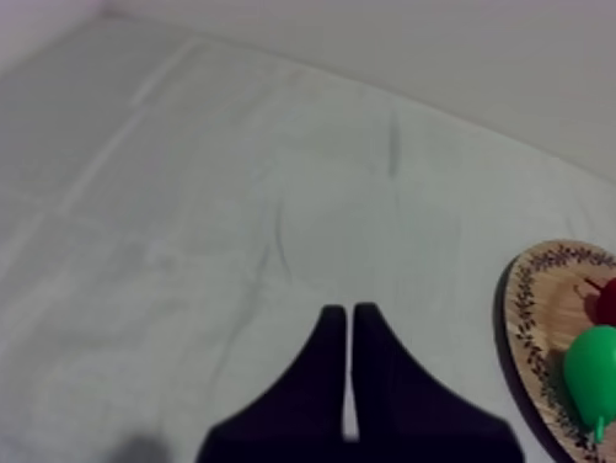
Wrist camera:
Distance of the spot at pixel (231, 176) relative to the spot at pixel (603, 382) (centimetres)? Looks like 37 centimetres.
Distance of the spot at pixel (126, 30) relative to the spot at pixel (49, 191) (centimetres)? Looks like 36 centimetres.
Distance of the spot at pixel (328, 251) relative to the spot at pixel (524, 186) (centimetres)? Looks like 31 centimetres.
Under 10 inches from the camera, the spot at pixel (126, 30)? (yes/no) no
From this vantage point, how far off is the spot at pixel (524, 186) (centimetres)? It's about 56 centimetres away.
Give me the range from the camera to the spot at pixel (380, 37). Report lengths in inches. Somewhere near 24 inches.
